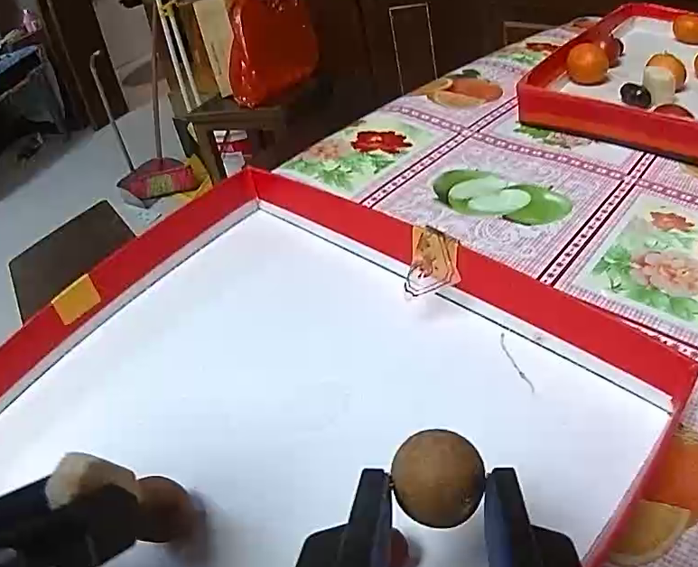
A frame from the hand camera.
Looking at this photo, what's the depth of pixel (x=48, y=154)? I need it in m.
3.276 meters
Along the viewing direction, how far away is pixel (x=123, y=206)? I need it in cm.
227.0 centimeters
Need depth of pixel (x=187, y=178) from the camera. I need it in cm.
216.4 centimeters
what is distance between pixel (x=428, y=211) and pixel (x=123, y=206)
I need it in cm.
223.0 centimeters
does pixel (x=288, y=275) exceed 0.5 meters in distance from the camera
No
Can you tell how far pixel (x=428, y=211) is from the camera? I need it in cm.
31.6 centimeters
